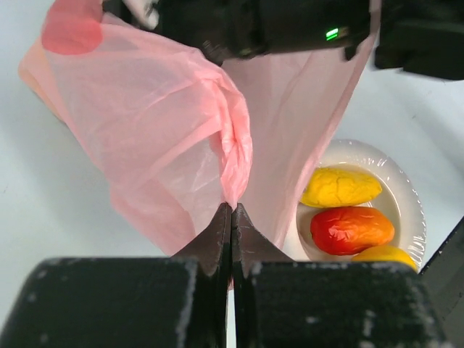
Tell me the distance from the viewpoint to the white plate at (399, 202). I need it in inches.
14
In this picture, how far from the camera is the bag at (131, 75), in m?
0.16
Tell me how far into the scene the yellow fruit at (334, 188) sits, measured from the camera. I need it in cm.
31
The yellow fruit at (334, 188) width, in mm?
43
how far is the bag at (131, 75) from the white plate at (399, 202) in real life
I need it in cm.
35
